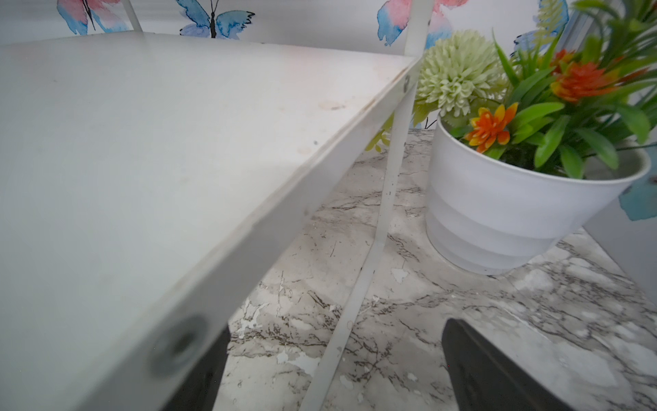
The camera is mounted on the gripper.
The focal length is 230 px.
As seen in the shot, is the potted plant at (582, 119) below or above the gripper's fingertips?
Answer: above
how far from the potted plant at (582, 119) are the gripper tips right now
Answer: 18.6 cm
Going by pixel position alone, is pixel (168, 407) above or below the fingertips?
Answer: below
